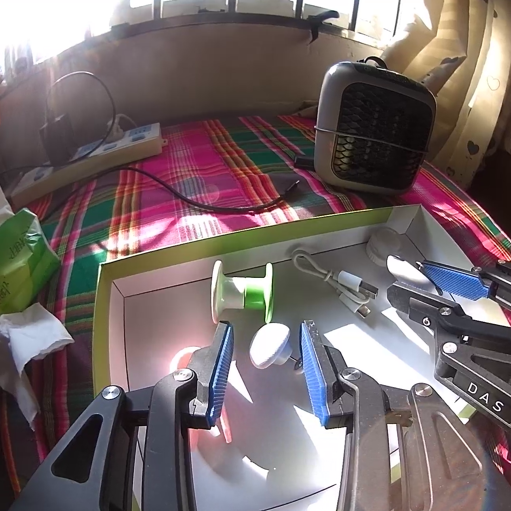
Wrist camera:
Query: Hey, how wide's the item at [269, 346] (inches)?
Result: 0.8 in.
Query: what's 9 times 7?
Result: 63
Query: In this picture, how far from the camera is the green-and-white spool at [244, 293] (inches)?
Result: 4.9 in.
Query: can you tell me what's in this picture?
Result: a black gripper with blue pads reaches into a shallow green-edged box holding a few small items, on a colourful checked cloth with a small heater-like device and a power strip behind it.
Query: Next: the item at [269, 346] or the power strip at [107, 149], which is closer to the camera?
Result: The item at [269, 346].
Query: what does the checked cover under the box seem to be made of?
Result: woven fabric
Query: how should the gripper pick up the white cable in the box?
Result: close gently around the bundled part of the cable and lift slowly so it doesn't snag or get pulled hard at the plugs.
